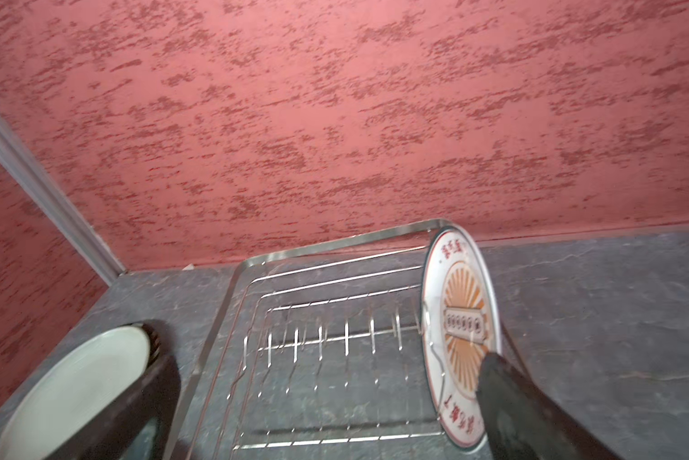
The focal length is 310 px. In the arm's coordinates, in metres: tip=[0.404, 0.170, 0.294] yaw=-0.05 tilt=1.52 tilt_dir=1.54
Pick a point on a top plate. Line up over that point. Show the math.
Top plate: at (461, 315)
Where the gripper would land: below the image
Offset right in the image ≈ 0.081 m
Offset up in the image ≈ 0.143 m
Image right, in the arm's axes = (cos(yaw), sin(yaw)) = (cos(-0.05), sin(-0.05)) = (0.999, -0.050)
Image up, in the arm's axes = (-sin(yaw), cos(yaw)) = (0.050, 0.999)
Move = offset right · image right + offset up · image up = 0.081 · (0.999, -0.050) + 0.143 · (0.050, 0.999) = (0.088, 0.139) m
Goal = tip + move = (0.404, 0.170) + (0.088, 0.139) = (0.492, 0.309) m
Length of the move = √(0.088² + 0.139²) = 0.165 m
Already lined up (within 0.02 m)? 0.165 ≥ 0.02, so no
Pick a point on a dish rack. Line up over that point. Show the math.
Dish rack: at (309, 387)
Where the gripper would land: below the image
Offset right in the image ≈ -0.107 m
Offset up in the image ≈ 0.168 m
Image right, in the arm's axes = (cos(yaw), sin(yaw)) = (cos(-0.05), sin(-0.05)) = (0.999, -0.050)
Image up, in the arm's axes = (-sin(yaw), cos(yaw)) = (0.050, 0.999)
Move = offset right · image right + offset up · image up = -0.107 · (0.999, -0.050) + 0.168 · (0.050, 0.999) = (-0.098, 0.173) m
Goal = tip + move = (0.404, 0.170) + (-0.098, 0.173) = (0.306, 0.343) m
Length of the move = √((-0.098)² + 0.173²) = 0.199 m
Already lined up (within 0.02 m)? 0.199 ≥ 0.02, so no
